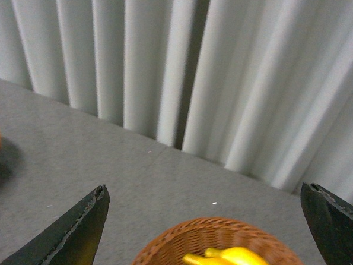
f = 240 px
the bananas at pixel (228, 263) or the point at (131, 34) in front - the bananas at pixel (228, 263)
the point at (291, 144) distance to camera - 49.0 centimeters
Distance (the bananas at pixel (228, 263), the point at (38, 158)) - 42.3 centimeters
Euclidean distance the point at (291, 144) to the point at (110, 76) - 45.2 centimeters
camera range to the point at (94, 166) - 50.2 centimeters
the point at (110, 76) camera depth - 59.4 centimeters
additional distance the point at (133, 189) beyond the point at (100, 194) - 37.4 centimeters
